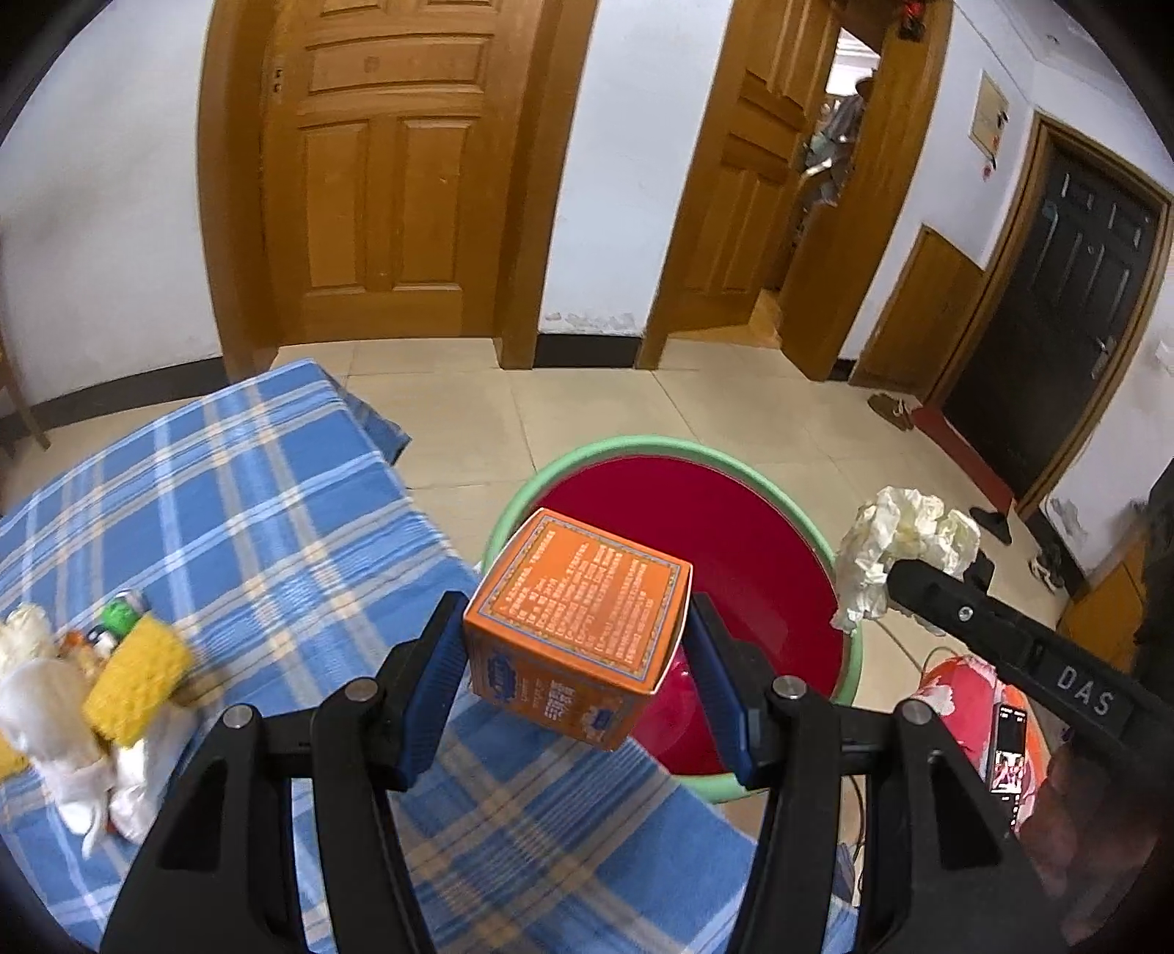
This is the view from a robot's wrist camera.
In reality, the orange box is 5 centimeters wide.
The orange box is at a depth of 10 centimeters.
